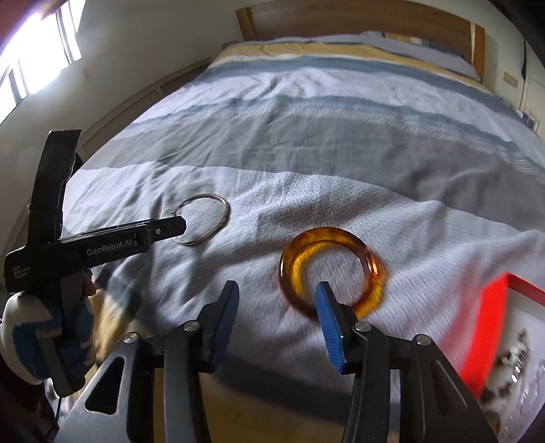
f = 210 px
Is the spot at <119, 147> more than 30cm from where the picture was taken? Answer in JSON.
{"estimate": true}
Please give distance of the spot at <302, 396> from the spot at <119, 147>. I need it in centimeters. Answer in JSON.
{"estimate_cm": 68.3}
ok so the spot at <247, 196> and the spot at <302, 396>, which one is further away from the camera in this shot
Answer in JSON.
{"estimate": "spot at <247, 196>"}
How far does the camera sit from the spot at <289, 269>? I need it in centimeters. Answer in JSON.
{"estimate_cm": 15.6}
What is the distance between the camera and the spot at <393, 324>? I need it in centimeters. Answer in JSON.
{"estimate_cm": 11.9}
In this picture, how far from the camera is the spot at <189, 168>? I need it in centimeters. Answer in JSON.
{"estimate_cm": 26.8}
Depth of the spot at <300, 307> from the viewer? I need it in centimeters. Answer in JSON.
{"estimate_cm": 14.0}
Compute the norm of the vector from the spot at <247, 196> to the spot at <393, 324>. I need it in centimeters. Answer in JSON.
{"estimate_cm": 17.5}
